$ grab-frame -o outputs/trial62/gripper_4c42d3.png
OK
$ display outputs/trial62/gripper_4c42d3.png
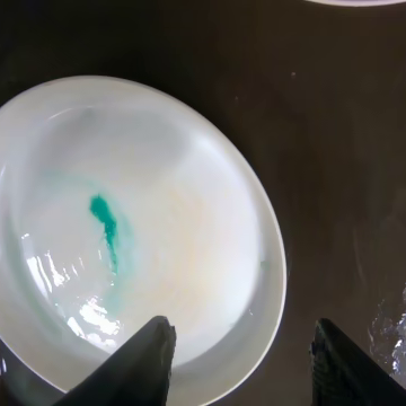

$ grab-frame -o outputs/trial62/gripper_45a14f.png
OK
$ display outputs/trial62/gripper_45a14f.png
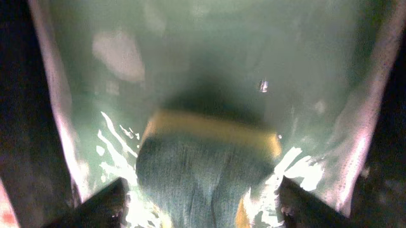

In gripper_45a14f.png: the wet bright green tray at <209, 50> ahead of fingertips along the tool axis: 3.7 cm
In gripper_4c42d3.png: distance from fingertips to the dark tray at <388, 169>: 11.8 cm
